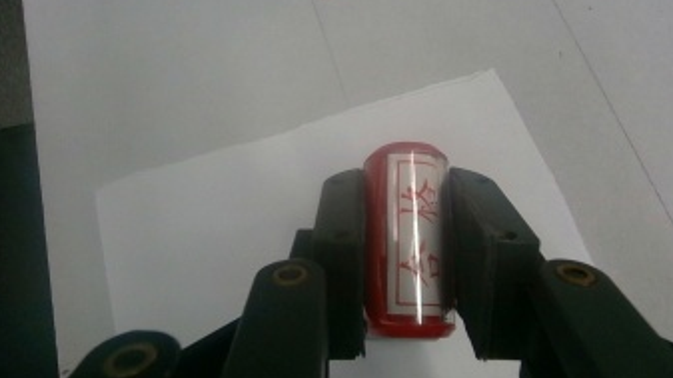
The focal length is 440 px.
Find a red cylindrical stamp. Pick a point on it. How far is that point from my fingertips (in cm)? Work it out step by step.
Where the fingertips would meet: at (401, 206), depth ≈ 11.2 cm
Red cylindrical stamp: at (406, 307), depth ≈ 8.3 cm
Forward = object depth − fingertip depth = 8.3 − 11.2 = -2.9 cm
Right of the fingertips ≈ -0.1 cm
Down from the fingertips ≈ 1.8 cm
Distance = √(forward² + right² + down²) = √((-2.9)² + (-0.1)² + 1.8²) = 3.4 cm
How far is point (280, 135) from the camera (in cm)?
15.0
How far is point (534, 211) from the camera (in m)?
0.144
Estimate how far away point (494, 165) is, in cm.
14.8
